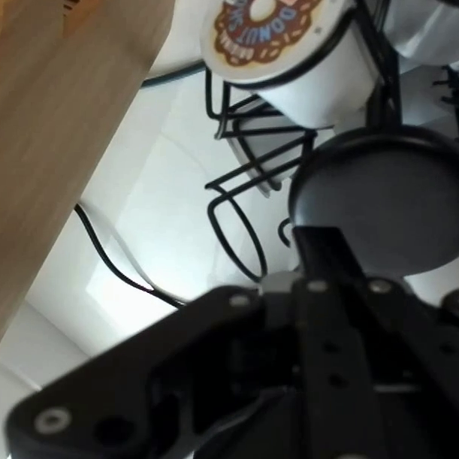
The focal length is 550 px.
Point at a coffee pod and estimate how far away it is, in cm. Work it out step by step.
Pixel: (282, 47)
Edge pixels: (206, 62), (352, 20)
Size in the image = √((352 − 206)² + (62 − 20)²) = 152 px
True size ≈ 4.7 cm
Depth = focal length × true size ÷ size in the image = 550 × 4.7 ÷ 152 = 17.0 cm
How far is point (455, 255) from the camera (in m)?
0.20
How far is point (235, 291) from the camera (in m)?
0.12
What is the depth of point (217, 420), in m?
0.12
